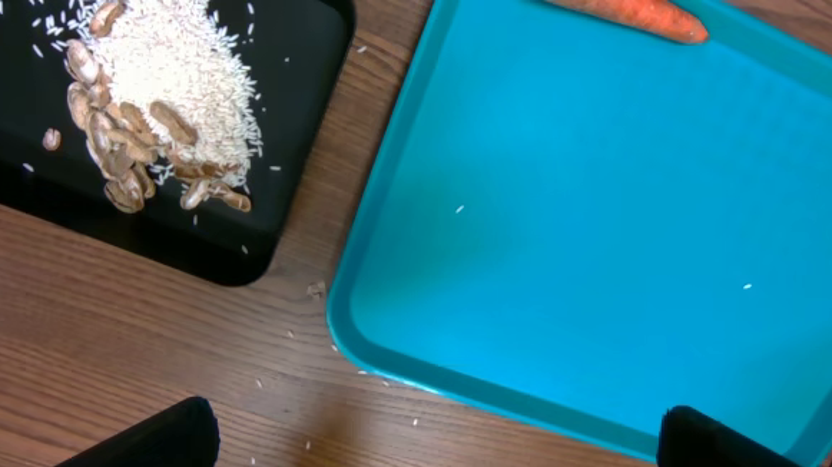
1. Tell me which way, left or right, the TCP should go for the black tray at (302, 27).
Left.
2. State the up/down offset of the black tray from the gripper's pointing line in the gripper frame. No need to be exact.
Up by 7 cm.
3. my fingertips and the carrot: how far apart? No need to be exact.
29 cm.
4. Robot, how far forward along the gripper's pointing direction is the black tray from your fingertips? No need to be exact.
24 cm.
